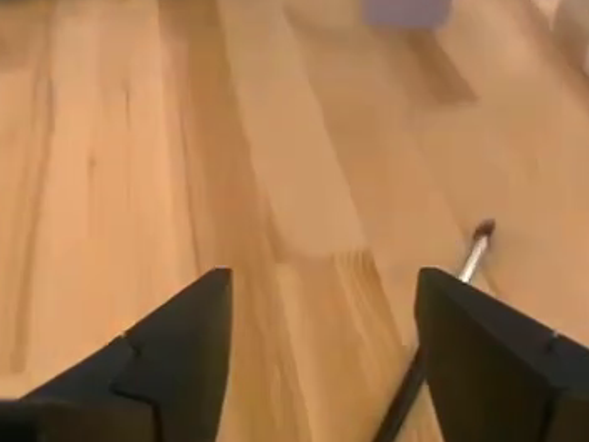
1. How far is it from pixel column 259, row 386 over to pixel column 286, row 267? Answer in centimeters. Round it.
5 cm
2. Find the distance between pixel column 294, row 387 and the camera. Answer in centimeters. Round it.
21 cm
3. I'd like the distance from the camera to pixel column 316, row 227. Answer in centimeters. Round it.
26 cm
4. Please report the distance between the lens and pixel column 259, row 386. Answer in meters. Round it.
0.21 m
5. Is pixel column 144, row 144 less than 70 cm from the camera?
yes
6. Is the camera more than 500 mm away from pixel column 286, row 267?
no
